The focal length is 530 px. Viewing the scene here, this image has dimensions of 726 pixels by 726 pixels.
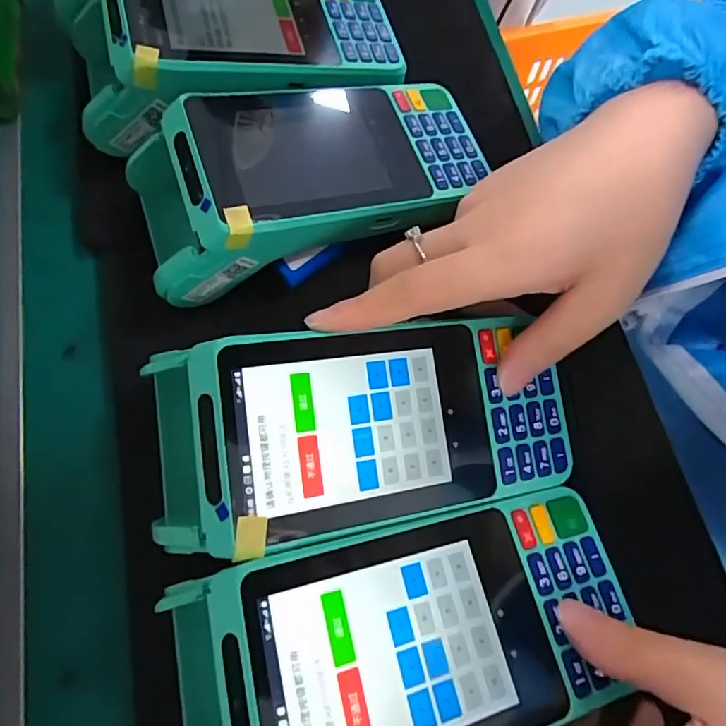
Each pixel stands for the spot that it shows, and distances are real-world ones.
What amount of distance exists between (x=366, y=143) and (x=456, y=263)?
0.094 metres

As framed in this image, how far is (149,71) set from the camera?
230 millimetres

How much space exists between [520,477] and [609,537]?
0.052m

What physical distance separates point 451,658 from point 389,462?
0.067m

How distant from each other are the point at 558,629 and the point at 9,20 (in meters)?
0.423

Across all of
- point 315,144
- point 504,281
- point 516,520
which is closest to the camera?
point 504,281

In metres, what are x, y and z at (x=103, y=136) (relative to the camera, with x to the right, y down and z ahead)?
(-0.132, -0.115, 0.257)

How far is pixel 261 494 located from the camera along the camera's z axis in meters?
0.186

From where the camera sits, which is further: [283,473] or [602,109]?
[602,109]

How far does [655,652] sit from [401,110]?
0.248 metres

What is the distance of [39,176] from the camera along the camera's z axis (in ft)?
0.946

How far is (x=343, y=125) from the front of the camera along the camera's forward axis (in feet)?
0.803

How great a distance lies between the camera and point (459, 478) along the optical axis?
211 mm

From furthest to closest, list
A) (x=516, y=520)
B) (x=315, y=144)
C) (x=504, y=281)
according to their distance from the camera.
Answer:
(x=315, y=144), (x=516, y=520), (x=504, y=281)

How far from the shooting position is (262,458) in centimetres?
18.7

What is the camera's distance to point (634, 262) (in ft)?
0.620

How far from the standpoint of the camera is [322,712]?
0.169m

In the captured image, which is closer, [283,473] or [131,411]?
[283,473]

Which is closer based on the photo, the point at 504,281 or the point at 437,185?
the point at 504,281

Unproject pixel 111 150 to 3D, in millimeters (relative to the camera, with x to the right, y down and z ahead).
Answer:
(-131, -111, 266)

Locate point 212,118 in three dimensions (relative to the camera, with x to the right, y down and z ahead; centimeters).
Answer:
(-6.7, -10.8, 22.4)

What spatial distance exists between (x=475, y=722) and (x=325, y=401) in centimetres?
11.5

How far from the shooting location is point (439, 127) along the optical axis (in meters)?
0.262
